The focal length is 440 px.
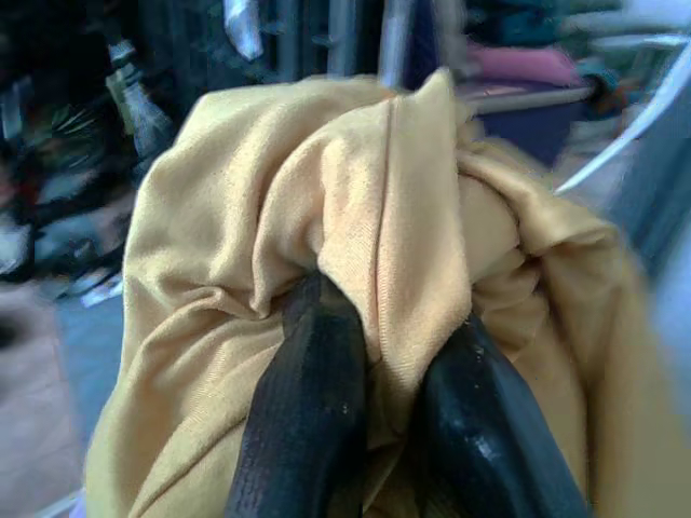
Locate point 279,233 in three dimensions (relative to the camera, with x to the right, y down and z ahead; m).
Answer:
(-0.013, -0.004, 0.089)

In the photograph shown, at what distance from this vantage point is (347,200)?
0.076 meters

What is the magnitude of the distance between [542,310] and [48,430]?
1060mm

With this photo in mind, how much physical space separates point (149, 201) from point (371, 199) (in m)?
0.063

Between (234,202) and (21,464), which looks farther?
(21,464)

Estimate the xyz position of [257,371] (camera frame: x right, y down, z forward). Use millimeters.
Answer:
(-17, 22, 83)

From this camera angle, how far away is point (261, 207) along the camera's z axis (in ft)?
0.307

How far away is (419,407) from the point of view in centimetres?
6.3

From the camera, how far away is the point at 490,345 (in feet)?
0.203

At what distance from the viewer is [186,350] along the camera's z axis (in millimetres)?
106

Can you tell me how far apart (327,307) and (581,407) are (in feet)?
0.235

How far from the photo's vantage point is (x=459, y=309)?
0.064 metres

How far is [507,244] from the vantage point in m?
0.092

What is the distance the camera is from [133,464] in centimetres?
9.4

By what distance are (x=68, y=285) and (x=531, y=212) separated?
1215 mm

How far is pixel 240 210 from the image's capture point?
0.308 feet

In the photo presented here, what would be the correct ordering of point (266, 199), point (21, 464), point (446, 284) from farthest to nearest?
point (21, 464) > point (266, 199) > point (446, 284)

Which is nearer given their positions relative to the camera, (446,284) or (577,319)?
(446,284)

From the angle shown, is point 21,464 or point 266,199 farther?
point 21,464

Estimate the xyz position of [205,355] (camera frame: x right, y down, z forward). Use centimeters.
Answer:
(-3.3, 2.4, 10.2)

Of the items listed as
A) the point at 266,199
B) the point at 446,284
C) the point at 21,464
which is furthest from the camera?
the point at 21,464

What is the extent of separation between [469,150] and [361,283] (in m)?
0.049

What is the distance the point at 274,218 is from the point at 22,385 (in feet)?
3.651
